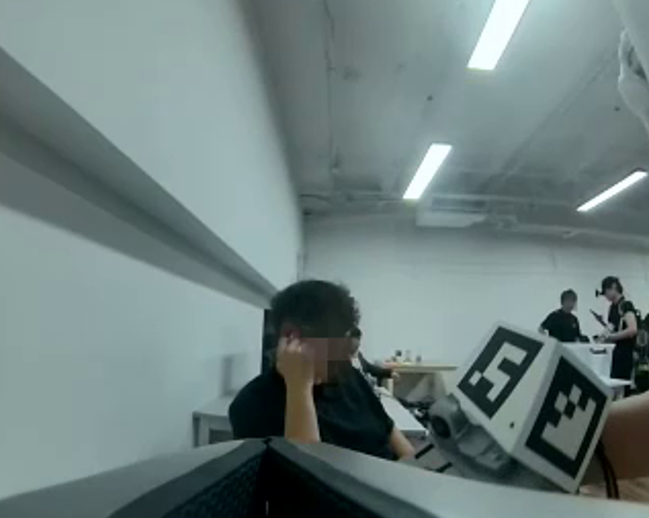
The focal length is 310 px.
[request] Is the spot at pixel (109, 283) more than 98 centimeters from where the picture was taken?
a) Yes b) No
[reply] b) No
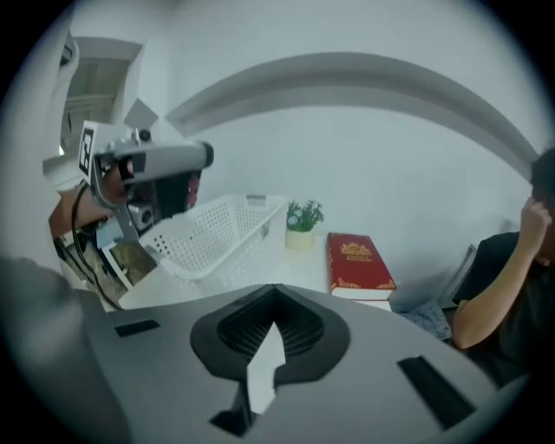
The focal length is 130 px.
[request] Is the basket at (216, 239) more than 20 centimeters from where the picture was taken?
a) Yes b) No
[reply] a) Yes
